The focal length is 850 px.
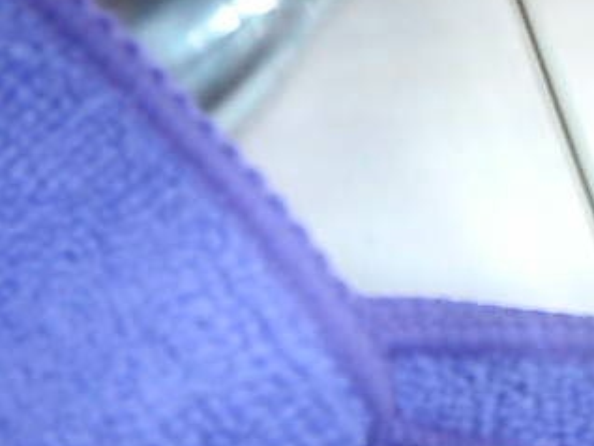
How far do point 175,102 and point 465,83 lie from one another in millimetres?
42

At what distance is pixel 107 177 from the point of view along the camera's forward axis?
0.338 feet

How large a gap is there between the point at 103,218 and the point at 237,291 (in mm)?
19

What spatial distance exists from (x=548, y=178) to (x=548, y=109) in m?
0.01

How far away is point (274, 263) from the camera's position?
100 mm

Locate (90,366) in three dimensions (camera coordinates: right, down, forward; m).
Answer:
(-0.023, 0.016, 0.096)

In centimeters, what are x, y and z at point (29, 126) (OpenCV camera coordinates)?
(-3.1, -1.1, 10.1)

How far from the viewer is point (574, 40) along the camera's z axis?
0.12 m

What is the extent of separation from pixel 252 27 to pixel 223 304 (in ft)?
0.15

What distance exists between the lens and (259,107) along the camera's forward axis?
4.75 inches

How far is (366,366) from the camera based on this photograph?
3.93 inches

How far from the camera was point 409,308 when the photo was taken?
0.352 ft

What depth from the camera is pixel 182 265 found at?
100 millimetres

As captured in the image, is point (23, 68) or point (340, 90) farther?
point (340, 90)

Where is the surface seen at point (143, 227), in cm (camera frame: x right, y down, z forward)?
(-1.8, 0.1, 10.2)

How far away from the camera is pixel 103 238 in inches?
4.02

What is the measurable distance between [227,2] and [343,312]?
5.1 centimetres

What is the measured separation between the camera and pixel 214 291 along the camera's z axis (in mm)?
98

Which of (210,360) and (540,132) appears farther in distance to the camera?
(540,132)

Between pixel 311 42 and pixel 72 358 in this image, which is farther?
pixel 311 42
